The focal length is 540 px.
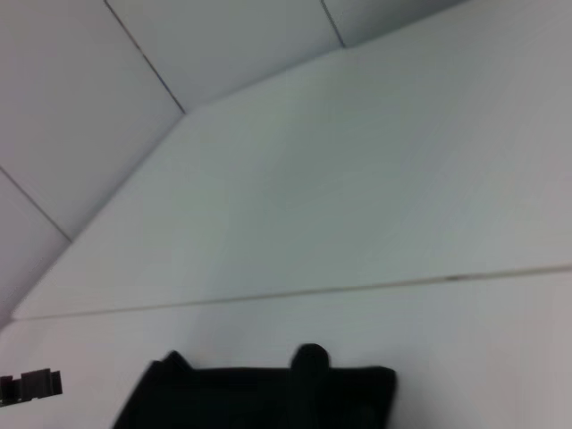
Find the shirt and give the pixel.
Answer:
(268, 398)

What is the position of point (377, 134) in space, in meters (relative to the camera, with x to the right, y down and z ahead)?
(0.104, -0.099, 0.656)

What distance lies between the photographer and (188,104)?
3.806 ft

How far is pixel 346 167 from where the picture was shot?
63.3 cm

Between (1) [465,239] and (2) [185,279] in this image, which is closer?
(1) [465,239]

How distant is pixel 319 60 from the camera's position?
97.8cm

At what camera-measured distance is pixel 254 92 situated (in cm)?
104.6

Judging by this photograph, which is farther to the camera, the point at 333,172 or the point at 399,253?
the point at 333,172

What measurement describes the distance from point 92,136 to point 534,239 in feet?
2.75

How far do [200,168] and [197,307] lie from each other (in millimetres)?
371

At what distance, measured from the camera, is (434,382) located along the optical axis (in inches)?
13.81

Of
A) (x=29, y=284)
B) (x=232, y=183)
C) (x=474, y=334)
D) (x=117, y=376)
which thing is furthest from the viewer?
(x=29, y=284)

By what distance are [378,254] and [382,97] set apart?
1.045ft

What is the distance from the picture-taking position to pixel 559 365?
12.44 inches

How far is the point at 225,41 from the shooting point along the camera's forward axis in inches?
40.38

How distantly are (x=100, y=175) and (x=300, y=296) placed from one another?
2.169ft

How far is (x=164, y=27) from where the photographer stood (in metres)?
1.04

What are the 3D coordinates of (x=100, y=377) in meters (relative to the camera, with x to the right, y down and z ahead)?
(-0.197, 0.167, 0.565)
